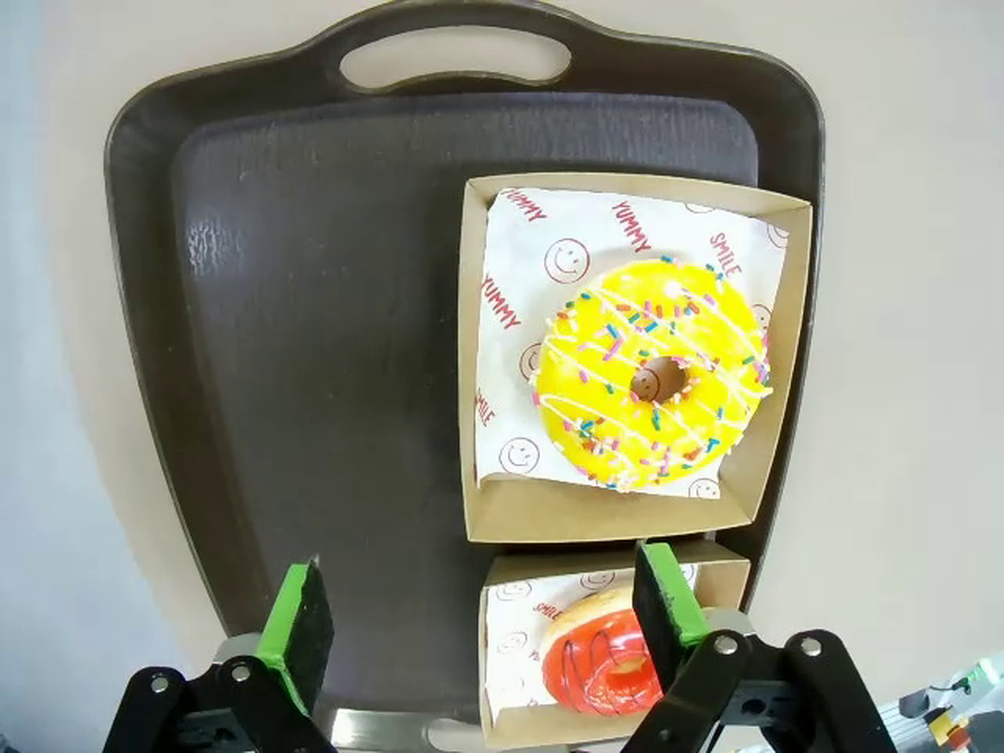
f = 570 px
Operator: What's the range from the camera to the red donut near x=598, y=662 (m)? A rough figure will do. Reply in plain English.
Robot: The red donut near x=598, y=662 sits 0.27 m from the camera.
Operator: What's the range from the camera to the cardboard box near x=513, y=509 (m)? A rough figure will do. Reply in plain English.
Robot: The cardboard box near x=513, y=509 sits 0.25 m from the camera.
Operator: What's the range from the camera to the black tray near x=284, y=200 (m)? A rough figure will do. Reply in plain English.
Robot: The black tray near x=284, y=200 sits 0.22 m from the camera.
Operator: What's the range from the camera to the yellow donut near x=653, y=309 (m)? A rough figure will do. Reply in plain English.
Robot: The yellow donut near x=653, y=309 sits 0.21 m from the camera.
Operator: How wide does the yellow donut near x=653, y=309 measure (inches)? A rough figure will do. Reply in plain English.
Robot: The true width of the yellow donut near x=653, y=309 is 4 in.
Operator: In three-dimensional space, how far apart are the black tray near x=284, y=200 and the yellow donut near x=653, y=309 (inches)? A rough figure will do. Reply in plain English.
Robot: Straight-line distance, the black tray near x=284, y=200 to the yellow donut near x=653, y=309: 6 in.
